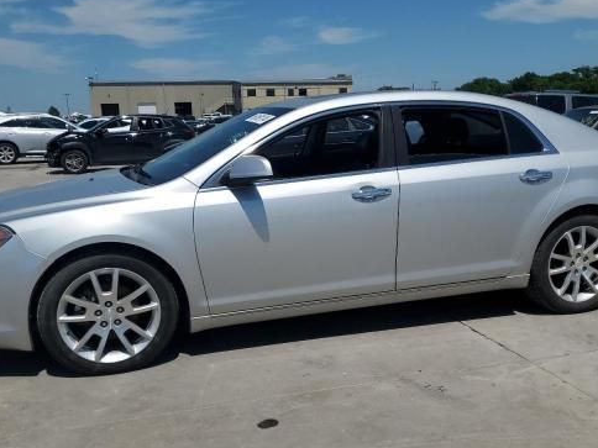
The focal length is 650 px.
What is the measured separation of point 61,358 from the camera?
359cm

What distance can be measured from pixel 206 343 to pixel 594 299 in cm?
268

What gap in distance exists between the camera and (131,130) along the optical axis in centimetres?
1731

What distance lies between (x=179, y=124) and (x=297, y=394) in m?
15.6

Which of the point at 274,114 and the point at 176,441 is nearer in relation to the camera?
the point at 176,441

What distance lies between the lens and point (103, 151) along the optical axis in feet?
55.8

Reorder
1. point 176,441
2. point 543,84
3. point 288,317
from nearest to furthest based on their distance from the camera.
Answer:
point 176,441 → point 288,317 → point 543,84

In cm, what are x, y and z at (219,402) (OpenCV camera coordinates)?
(-41, 92, 332)

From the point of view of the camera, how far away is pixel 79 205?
3642 mm

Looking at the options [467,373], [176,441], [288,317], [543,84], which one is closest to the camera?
[176,441]

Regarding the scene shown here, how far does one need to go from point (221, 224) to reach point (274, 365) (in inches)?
34.6

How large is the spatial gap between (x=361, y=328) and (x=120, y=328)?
157cm

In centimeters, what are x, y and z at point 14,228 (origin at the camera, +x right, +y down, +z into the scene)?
(-155, 3, 353)

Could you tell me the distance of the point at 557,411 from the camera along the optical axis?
3155 mm

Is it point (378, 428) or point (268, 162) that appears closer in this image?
point (378, 428)

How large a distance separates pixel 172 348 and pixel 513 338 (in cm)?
214

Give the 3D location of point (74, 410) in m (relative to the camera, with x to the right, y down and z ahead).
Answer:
(-1.14, 0.95, 3.29)

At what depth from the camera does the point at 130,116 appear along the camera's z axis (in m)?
18.2

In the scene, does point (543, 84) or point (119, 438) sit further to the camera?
point (543, 84)

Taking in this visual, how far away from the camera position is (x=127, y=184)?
4044 mm

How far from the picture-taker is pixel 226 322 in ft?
12.6

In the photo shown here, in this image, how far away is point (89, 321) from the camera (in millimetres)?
3635

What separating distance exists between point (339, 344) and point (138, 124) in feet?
47.7
